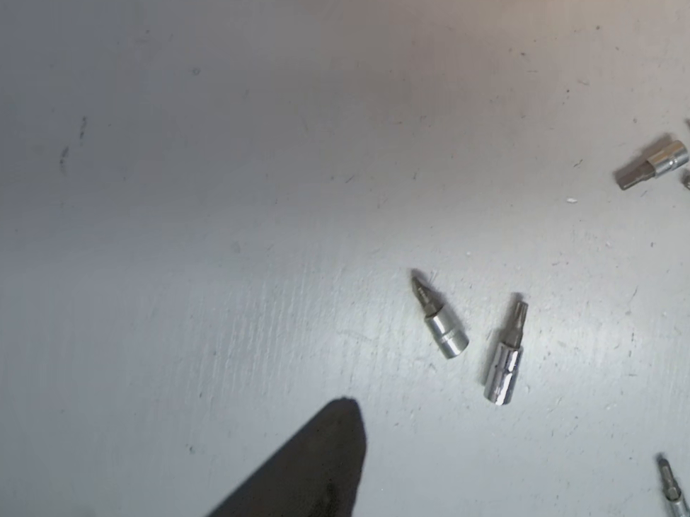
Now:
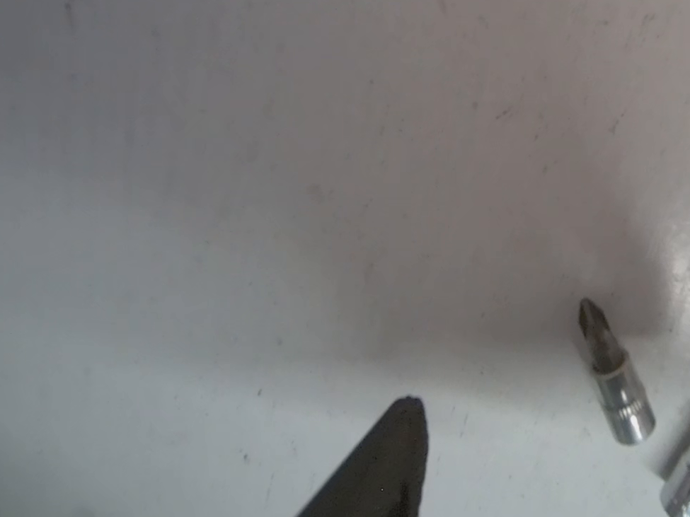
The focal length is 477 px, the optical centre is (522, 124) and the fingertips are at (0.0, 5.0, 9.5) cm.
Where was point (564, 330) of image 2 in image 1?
[407, 301]
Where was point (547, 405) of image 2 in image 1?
[403, 353]
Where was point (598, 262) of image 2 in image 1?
[420, 254]
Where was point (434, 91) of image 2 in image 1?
[307, 174]
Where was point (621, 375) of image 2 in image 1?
[441, 315]
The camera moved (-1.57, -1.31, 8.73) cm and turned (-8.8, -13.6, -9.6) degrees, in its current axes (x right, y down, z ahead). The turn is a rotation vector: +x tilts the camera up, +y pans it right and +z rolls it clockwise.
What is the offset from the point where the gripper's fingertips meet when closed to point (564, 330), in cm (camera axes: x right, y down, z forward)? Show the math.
In image 1: (407, 301)
Lens distortion: small
Without the rotation = (407, 301) rotated by (8.8, 13.6, 9.6) degrees = (505, 207)
Disparity in y = 207 - 330 = -123 px
Pixels from centre = 207 - 124 = 83 px
Depth = (focal length * move down - pixels from centre * move ahead) / disparity = (477 * (-1.31) - 83 * 8.73) / (-123) = (-624.87 - 724.59) / (-123) = -1349.46 / (-123) = 11.0 cm
Right of the camera ≈ 0.9 cm
Down from the camera ≈ 4.5 cm
Offset = (right, down, depth) - fingertips = (0.9, 4.5, 11.0) - (0.0, 5.0, 9.5) = (0.9, -0.5, 1.5) cm
Between the fingers? no
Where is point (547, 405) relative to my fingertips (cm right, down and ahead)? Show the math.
In image 1: (403, 353)
Lens distortion: small
Without the rotation = (403, 353) rotated by (8.8, 13.6, 9.6) degrees = (494, 251)
Disparity in y = 251 - 405 = -154 px
Pixels from centre = 251 - 124 = 127 px
Depth = (focal length * move down - pixels from centre * move ahead) / disparity = (477 * (-1.31) - 127 * 8.73) / (-154) = (-624.87 - 1108.71) / (-154) = -1733.58 / (-154) = 11.3 cm
Right of the camera ≈ 0.6 cm
Down from the camera ≈ 6.2 cm
Offset = (right, down, depth) - fingertips = (0.6, 6.2, 11.3) - (0.0, 5.0, 9.5) = (0.6, 1.2, 1.8) cm
Between the fingers? no
